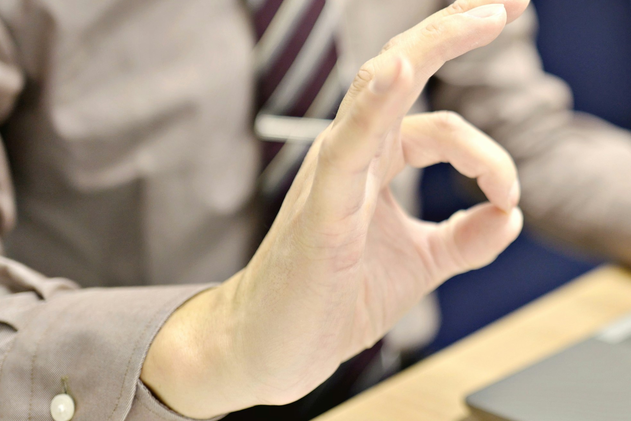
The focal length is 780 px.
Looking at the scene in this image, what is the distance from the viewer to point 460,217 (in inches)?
18.5

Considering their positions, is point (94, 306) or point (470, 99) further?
point (470, 99)

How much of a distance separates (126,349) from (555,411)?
0.28m

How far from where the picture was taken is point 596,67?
141cm

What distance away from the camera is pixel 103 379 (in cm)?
48

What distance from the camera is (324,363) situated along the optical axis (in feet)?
1.42

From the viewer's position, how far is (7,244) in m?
0.76

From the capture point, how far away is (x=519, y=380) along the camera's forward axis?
1.85 feet

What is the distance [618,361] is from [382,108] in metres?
0.37

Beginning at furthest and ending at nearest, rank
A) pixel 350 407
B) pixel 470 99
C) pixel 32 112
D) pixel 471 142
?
pixel 470 99
pixel 32 112
pixel 350 407
pixel 471 142

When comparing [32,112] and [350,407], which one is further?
[32,112]

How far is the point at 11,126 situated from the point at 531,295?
845 mm

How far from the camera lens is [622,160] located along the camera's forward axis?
888 millimetres

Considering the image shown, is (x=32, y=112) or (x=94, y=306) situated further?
(x=32, y=112)

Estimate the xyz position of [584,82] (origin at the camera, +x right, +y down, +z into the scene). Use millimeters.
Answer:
(514, -242, 1428)

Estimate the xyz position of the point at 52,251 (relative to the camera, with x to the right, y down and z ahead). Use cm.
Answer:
(-24, 4, 76)

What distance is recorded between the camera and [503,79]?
3.07ft

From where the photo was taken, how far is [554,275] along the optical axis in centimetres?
133

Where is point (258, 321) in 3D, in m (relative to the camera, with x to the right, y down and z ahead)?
(-0.03, 0.06, 0.41)

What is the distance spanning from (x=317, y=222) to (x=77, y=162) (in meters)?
0.41

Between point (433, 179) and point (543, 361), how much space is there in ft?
2.55

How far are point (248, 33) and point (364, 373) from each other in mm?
369

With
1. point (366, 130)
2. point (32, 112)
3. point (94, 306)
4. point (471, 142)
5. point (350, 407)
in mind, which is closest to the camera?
point (366, 130)
